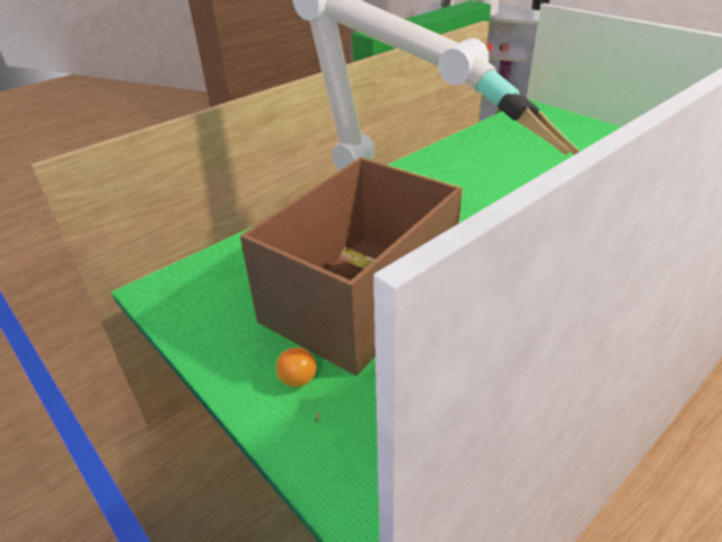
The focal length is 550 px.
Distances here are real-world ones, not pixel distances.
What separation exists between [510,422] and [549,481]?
0.37 metres

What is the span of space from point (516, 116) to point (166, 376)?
4.406ft

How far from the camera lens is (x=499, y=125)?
6.222 feet

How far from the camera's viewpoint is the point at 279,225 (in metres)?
1.09

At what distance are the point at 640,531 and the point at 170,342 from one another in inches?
53.28

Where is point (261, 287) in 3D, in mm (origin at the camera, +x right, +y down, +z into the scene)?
(-194, 32, 1071)

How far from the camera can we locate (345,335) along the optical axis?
983 millimetres

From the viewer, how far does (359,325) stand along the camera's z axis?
38.09 inches

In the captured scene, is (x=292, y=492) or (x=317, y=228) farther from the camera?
(x=317, y=228)

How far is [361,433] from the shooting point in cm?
93.3

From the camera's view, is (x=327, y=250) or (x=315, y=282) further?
(x=327, y=250)

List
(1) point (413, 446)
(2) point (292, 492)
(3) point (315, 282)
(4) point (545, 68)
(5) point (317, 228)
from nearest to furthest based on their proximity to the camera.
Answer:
(1) point (413, 446) < (2) point (292, 492) < (3) point (315, 282) < (5) point (317, 228) < (4) point (545, 68)

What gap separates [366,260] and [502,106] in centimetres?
41.7

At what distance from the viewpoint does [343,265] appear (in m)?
1.30

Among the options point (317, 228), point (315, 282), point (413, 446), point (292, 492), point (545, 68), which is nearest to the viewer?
point (413, 446)

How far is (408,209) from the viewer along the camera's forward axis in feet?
4.07

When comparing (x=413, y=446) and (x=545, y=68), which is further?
(x=545, y=68)

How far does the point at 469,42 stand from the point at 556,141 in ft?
0.98

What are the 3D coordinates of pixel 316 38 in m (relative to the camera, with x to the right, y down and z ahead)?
(-0.098, -0.512, 1.219)

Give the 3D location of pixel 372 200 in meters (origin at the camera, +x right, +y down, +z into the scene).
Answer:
(0.028, -0.165, 1.295)

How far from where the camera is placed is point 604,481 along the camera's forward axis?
1369 mm

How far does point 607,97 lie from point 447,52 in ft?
3.23

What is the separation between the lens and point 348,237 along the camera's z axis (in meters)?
1.32
